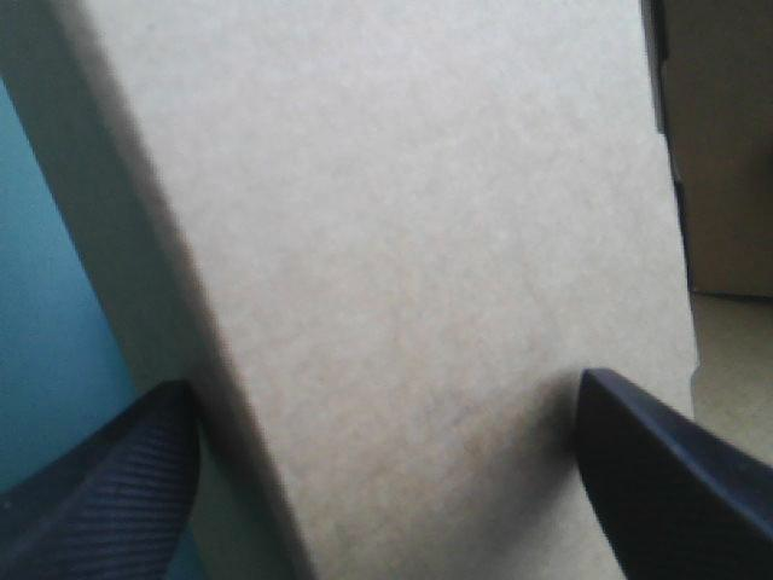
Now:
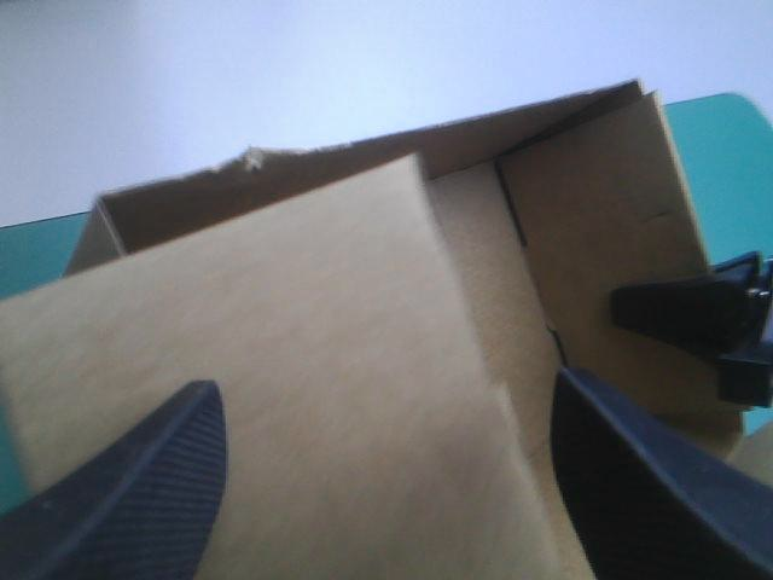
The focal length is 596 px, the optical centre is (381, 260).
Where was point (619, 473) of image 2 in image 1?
on the gripper
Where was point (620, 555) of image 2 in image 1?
on the gripper
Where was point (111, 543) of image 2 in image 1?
on the gripper
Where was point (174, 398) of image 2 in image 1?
on the gripper
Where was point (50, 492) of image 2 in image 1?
on the gripper
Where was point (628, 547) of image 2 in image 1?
on the gripper
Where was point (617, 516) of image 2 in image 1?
on the gripper
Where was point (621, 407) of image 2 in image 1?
on the gripper
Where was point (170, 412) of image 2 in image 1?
on the gripper
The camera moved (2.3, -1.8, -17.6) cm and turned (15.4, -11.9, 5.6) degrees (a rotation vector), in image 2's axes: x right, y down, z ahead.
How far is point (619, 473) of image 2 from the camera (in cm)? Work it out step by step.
Match in image 1: it moves with the camera, so can't triangulate
Depth ≈ 9.0 cm
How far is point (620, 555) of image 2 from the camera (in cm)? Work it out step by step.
Match in image 1: it moves with the camera, so can't triangulate
Depth ≈ 9.2 cm
